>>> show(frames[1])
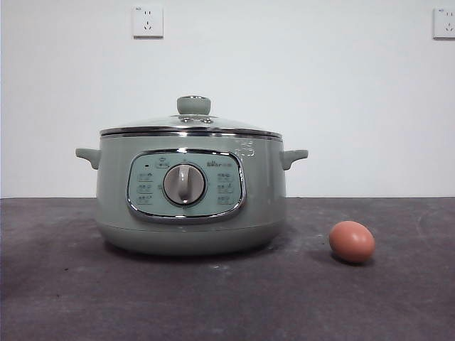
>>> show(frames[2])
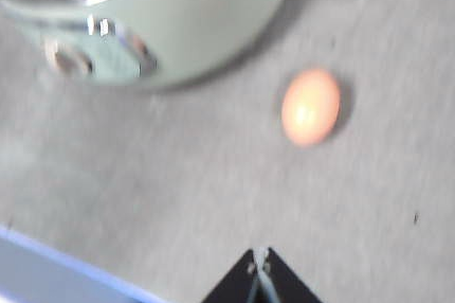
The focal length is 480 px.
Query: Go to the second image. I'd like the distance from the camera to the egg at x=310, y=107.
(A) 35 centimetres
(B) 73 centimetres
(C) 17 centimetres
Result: A
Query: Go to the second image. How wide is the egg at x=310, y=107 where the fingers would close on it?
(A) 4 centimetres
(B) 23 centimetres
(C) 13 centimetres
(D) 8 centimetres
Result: A
